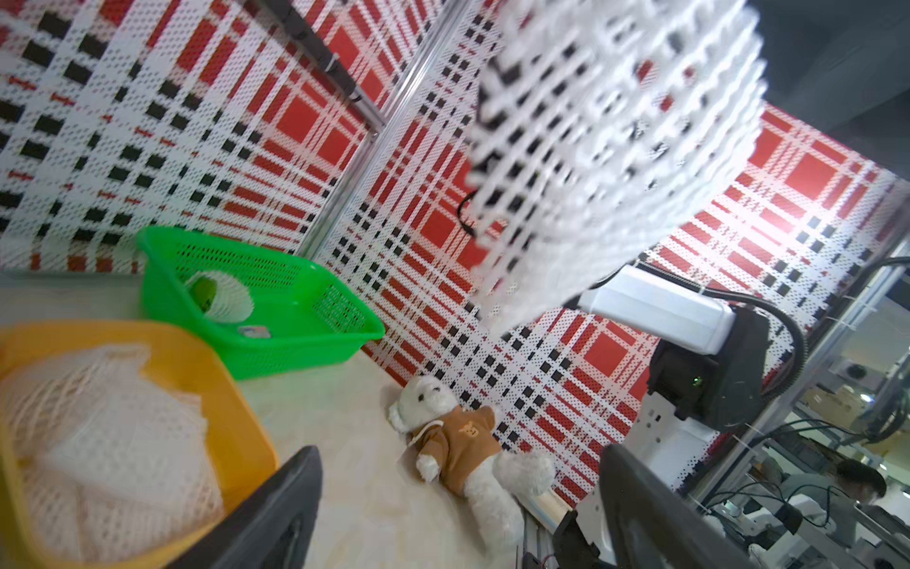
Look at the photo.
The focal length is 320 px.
forward end effector travel left to the yellow tray at (185, 366) - 233 millimeters
hand lateral shift for the yellow tray at (185, 366) - 325 millimeters to the left
